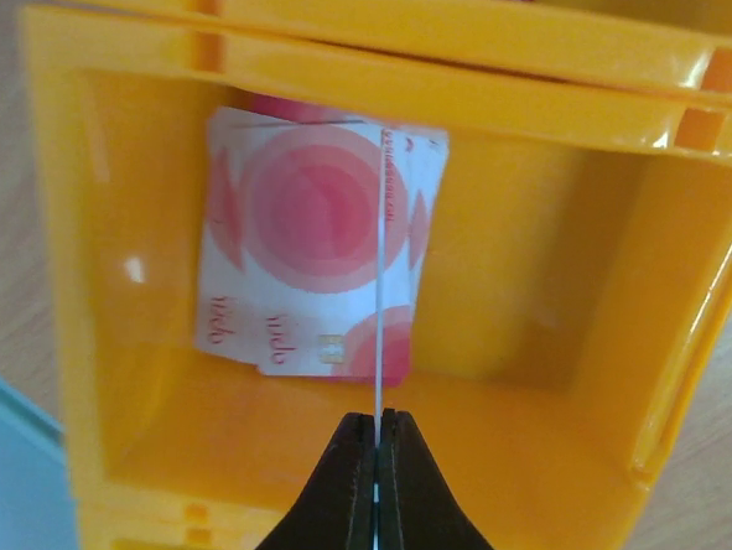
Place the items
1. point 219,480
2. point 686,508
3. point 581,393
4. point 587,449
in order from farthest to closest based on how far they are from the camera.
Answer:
point 686,508, point 581,393, point 587,449, point 219,480

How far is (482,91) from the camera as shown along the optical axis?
8.6cm

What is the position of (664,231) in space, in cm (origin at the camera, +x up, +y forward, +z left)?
(1.3, 14.2, -8.9)

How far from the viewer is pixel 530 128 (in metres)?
0.09

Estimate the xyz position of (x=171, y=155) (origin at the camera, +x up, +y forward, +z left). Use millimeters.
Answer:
(35, 140, 56)

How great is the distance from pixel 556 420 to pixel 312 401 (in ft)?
0.29

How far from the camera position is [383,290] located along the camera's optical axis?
0.16 m

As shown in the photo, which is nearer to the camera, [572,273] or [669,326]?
[669,326]

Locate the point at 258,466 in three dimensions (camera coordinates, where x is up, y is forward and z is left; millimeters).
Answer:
(-55, 140, 31)

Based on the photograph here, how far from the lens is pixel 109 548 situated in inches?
5.49

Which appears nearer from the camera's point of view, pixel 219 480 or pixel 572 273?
pixel 219 480

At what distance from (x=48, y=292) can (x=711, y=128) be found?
0.748 ft

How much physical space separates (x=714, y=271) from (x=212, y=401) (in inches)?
5.98

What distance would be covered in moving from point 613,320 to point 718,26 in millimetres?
92

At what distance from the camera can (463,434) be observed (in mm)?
161

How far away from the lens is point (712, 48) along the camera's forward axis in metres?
0.08

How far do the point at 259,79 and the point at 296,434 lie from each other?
0.350ft

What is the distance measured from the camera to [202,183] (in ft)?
0.51

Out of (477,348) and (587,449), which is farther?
(477,348)

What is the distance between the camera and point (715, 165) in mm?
124

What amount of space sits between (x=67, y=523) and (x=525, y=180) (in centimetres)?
28.2

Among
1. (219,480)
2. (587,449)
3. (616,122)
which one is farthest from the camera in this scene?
(587,449)

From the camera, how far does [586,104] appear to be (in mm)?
85
